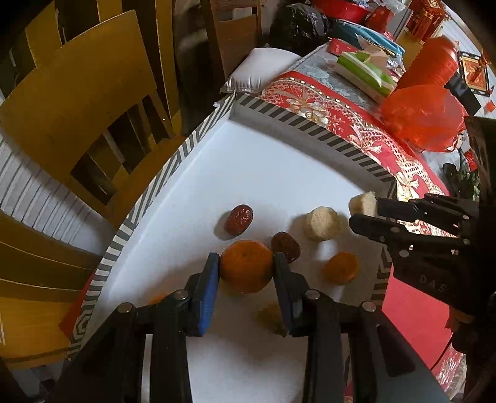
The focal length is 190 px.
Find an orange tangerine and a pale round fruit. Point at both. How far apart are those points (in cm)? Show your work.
Orange tangerine: at (246, 265), depth ≈ 10.6 cm
Pale round fruit: at (321, 218), depth ≈ 16.2 cm
Difference across the image ≈ 7.1 cm
Depth difference = 16.2 − 10.6 = 5.6 cm
Straight-line distance = √(difference across the image² + depth difference²) = √(7.1² + 5.6²) = 9.0 cm
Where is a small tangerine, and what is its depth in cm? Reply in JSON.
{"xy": [341, 267], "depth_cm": 13.9}
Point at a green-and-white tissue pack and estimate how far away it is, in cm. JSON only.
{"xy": [366, 72], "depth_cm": 29.3}
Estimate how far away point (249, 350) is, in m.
0.128
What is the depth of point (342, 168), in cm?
20.9
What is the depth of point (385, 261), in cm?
14.6
